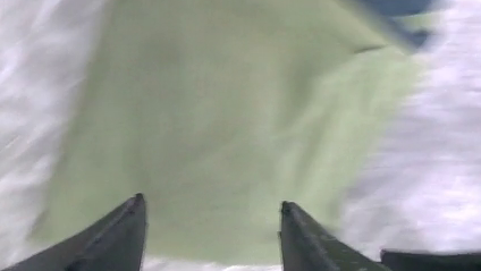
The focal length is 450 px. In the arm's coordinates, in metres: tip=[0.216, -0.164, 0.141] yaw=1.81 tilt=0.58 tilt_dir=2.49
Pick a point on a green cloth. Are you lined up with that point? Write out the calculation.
Green cloth: at (245, 87)
Where the gripper would land: (113, 77)
Error right in the picture ~ 0.086 m
Error up in the picture ~ -0.020 m
Picture right, in the arm's axes = (cos(yaw), sin(yaw)) = (cos(1.81), sin(1.81)) = (-0.237, 0.972)
Picture up, in the arm's axes = (-sin(yaw), cos(yaw)) = (-0.972, -0.237)
Move = error right * picture right + error up * picture up = 0.086 * (-0.237, 0.972) + (-0.020) * (-0.972, -0.237) = (-0.001, 0.088) m
Goal = tip + move = (0.216, -0.164) + (-0.001, 0.088) = (0.215, -0.076) m
Length of the move = sqrt((-0.001)**2 + 0.088**2) = 0.088 m
Lined up (within 0.02 m)? 0.088 >= 0.02, so no
